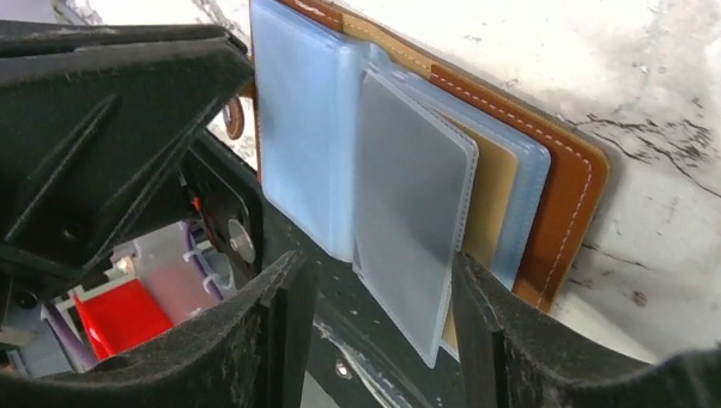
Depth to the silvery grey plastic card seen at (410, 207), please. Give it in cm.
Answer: 16.3 cm
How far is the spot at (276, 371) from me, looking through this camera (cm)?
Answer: 10.5 cm
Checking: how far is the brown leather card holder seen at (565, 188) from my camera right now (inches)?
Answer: 4.9 in
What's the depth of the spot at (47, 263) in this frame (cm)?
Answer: 15.3 cm
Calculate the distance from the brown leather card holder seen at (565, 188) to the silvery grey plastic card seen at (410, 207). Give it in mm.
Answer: 53 mm
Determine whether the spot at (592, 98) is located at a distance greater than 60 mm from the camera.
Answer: yep
